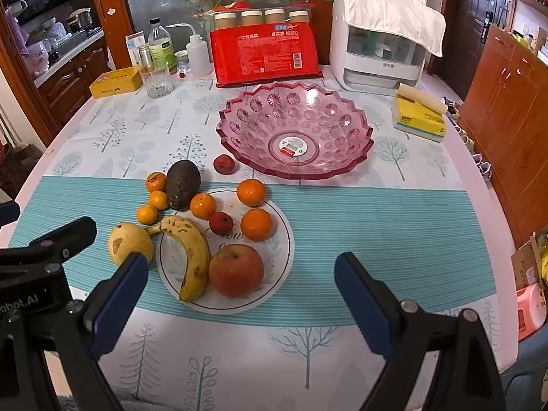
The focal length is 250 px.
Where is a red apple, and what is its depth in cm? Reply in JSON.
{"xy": [236, 272], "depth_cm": 27.4}
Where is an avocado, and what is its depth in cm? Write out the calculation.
Pixel: (182, 177)
Opposite edges: (183, 160), (183, 210)
Apparent size = 210 - 160 = 50 px
Physical size ~ 8.0 cm
Distance from the camera = focal length * physical size / apparent size = 250 * 8.0 / 50 = 40.0 cm
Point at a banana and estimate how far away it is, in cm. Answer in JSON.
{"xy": [180, 228], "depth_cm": 34.3}
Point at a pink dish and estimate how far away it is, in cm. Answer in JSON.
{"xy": [295, 131], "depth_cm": 49.6}
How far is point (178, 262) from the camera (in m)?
0.341
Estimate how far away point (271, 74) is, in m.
0.604
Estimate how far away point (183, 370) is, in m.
0.242
